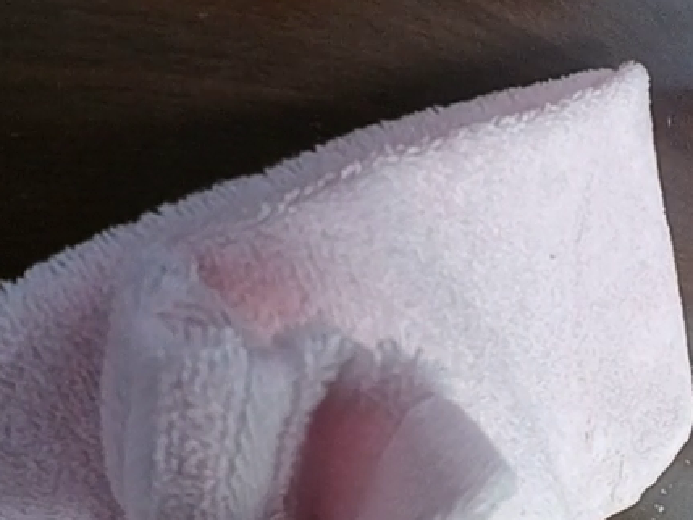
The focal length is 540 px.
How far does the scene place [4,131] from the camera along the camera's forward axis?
74mm

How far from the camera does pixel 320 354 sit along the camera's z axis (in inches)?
3.39

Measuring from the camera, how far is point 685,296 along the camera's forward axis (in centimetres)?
26.3

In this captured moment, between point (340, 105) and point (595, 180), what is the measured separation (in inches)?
3.61

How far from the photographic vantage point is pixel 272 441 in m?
0.078

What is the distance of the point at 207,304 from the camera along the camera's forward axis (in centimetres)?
7.5

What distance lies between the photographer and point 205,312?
7.4cm

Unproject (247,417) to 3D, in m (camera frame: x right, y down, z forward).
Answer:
(-0.014, 0.023, 0.075)

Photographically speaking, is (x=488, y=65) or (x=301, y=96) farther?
(x=488, y=65)

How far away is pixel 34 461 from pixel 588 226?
157 millimetres

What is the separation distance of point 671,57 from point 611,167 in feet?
0.489

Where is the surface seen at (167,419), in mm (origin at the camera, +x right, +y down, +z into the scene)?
(-24, 21, 69)

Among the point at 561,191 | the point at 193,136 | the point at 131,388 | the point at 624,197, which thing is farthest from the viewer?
the point at 624,197

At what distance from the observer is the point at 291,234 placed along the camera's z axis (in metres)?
0.093

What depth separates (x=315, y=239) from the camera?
95 millimetres

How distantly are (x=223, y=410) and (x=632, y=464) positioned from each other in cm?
18.6

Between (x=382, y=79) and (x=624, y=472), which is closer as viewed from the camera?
(x=382, y=79)

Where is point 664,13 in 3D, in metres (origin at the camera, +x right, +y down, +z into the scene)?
(0.175, -0.141, 0.248)

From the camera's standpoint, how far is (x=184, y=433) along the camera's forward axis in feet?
0.229

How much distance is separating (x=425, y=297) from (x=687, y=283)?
23.3 centimetres

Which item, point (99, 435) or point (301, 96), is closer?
point (99, 435)

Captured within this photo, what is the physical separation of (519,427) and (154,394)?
0.103 metres

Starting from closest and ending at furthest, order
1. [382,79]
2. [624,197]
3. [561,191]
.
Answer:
[382,79] → [561,191] → [624,197]
